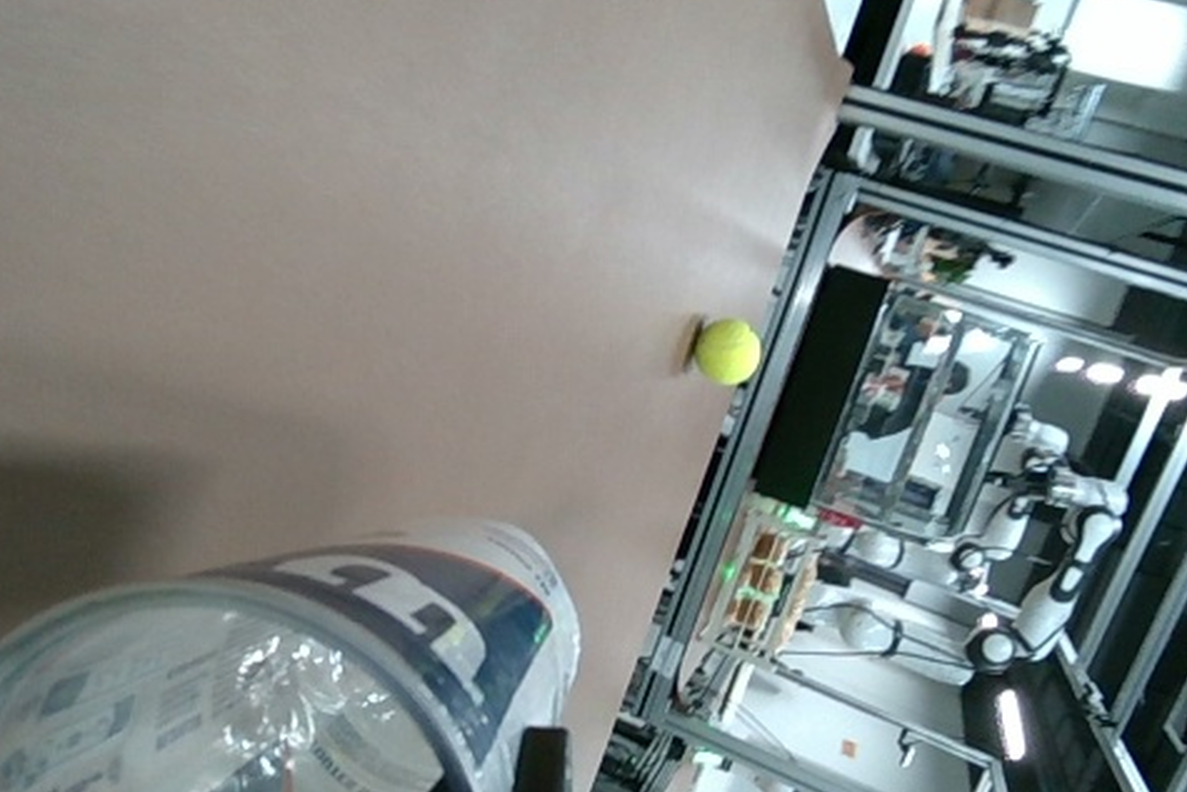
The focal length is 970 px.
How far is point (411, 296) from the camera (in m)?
0.412
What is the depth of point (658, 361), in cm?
88.2
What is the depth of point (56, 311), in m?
0.243
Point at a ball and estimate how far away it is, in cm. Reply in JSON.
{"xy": [725, 348], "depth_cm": 98.9}
